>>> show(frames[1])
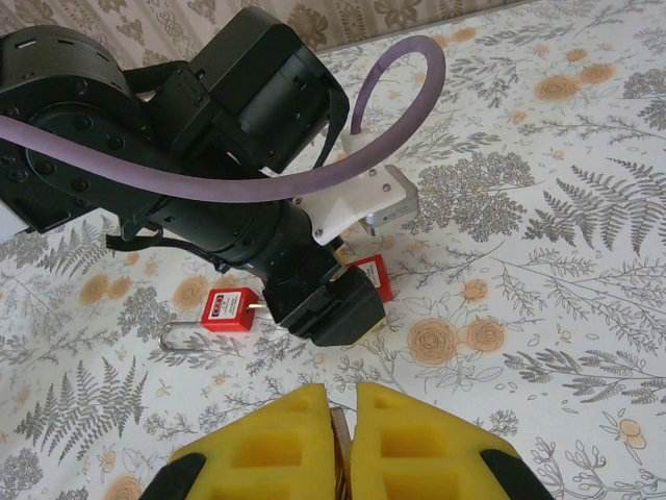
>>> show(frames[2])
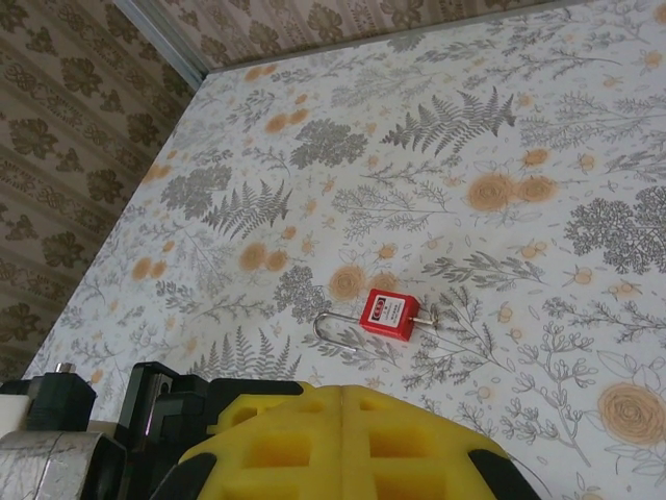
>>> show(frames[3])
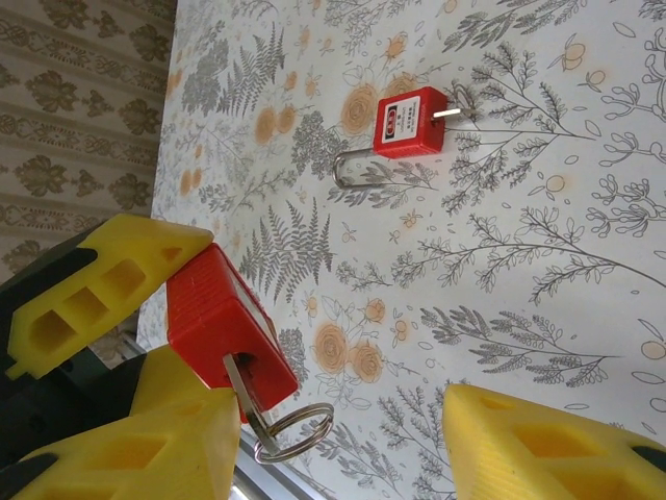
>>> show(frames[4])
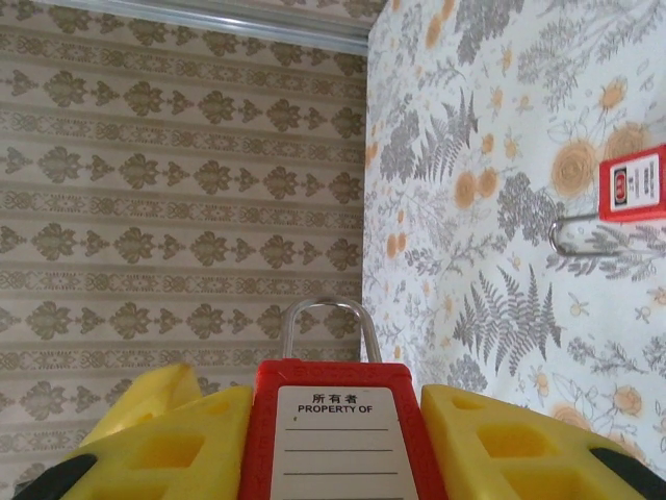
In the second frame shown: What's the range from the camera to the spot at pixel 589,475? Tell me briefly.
27.0 cm, roughly.
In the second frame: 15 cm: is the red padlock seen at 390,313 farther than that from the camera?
Yes
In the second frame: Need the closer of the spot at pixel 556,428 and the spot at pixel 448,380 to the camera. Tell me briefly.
The spot at pixel 556,428 is closer.
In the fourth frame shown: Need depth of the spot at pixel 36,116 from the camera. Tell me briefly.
The camera is 73.1 cm from the spot at pixel 36,116.
